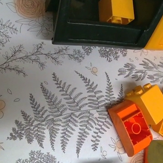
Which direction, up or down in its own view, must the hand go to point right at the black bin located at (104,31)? Nudge it up.
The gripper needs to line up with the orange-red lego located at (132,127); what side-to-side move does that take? For the orange-red lego located at (132,127): 8.8 centimetres to the right.
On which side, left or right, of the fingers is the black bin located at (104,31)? The black bin located at (104,31)? right.
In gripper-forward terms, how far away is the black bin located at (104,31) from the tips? Still 13.5 centimetres.
